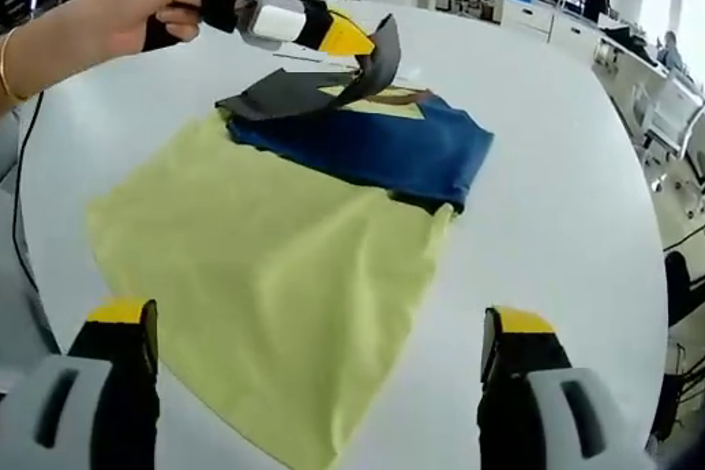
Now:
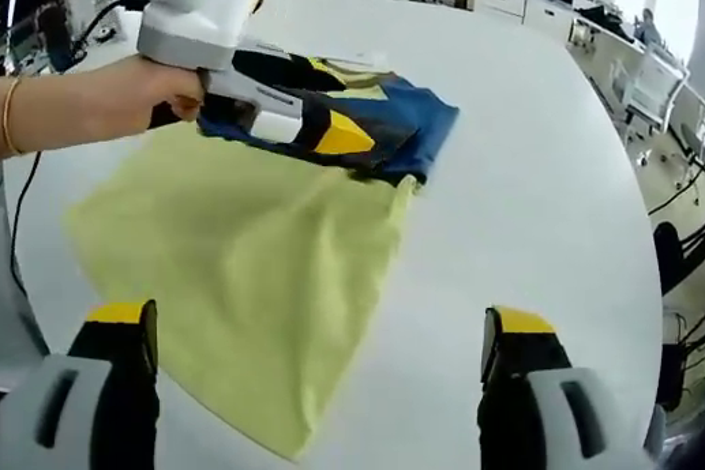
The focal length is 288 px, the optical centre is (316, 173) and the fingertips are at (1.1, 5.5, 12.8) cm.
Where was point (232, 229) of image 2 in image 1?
[263, 244]
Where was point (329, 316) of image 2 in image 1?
[362, 341]
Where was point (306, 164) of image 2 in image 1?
[341, 182]
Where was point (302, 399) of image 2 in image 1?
[330, 424]
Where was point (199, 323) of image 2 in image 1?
[227, 340]
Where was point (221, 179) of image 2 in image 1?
[251, 190]
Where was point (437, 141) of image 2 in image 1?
[472, 167]
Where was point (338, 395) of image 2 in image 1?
[366, 422]
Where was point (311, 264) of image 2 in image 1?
[344, 286]
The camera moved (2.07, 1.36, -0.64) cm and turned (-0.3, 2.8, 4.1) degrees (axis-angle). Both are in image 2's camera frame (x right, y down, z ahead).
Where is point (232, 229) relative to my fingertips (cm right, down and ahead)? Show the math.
In image 1: (263, 244)
Lens distortion: too large to triangulate
Estimated depth ≈ 23.0 cm
Right of the camera ≈ -7.0 cm
Down from the camera ≈ 4.7 cm
From the fingertips = (right, down, depth) − fingertips = (-7.0, 4.7, 23.0) − (1.1, 5.5, 12.8) = (-8.1, -0.8, 10.2) cm
Would the fingertips close on that exact spot? no
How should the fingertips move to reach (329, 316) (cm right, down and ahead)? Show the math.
In image 1: (362, 341)
Lens distortion: too large to triangulate
Estimated depth ≈ 17.1 cm
Right of the camera ≈ 0.8 cm
Down from the camera ≈ 9.4 cm
From the fingertips = (right, down, depth) − fingertips = (0.8, 9.4, 17.1) − (1.1, 5.5, 12.8) = (-0.3, 3.9, 4.3) cm
Would the fingertips close on that exact spot? no
